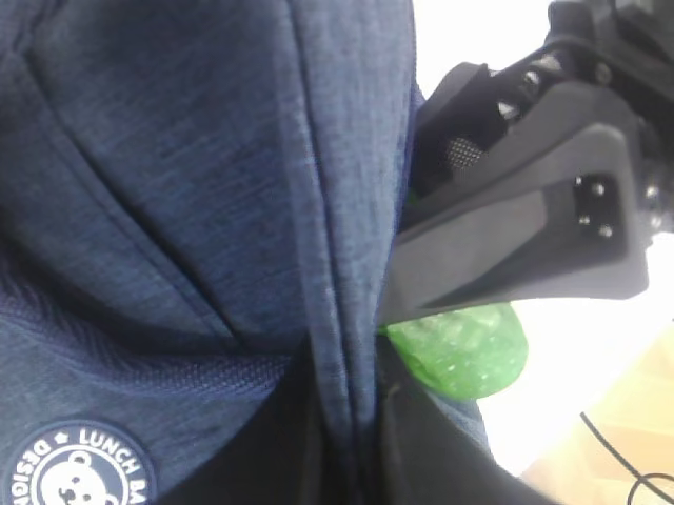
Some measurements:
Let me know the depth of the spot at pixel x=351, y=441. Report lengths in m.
0.085 m
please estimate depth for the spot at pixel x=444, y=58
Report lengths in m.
0.354 m
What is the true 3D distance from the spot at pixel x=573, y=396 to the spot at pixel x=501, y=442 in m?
0.068 m
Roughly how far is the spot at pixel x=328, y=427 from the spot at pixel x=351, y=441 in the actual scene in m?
0.004 m
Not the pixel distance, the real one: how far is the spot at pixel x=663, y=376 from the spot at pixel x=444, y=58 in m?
1.391 m
